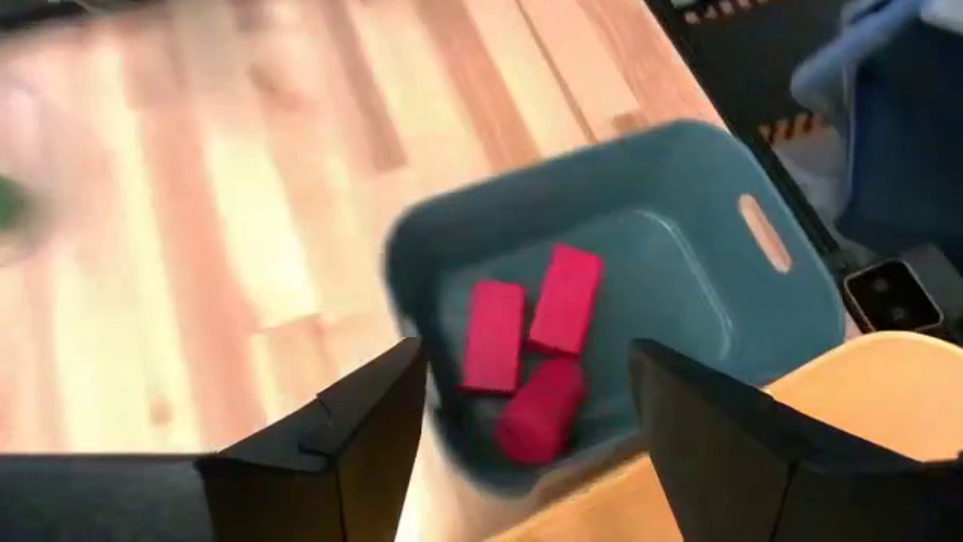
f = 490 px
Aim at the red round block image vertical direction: down
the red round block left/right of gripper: right
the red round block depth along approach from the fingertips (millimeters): 122
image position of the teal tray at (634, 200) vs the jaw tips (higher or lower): higher
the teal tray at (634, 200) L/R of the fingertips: right
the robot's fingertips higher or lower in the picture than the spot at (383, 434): higher
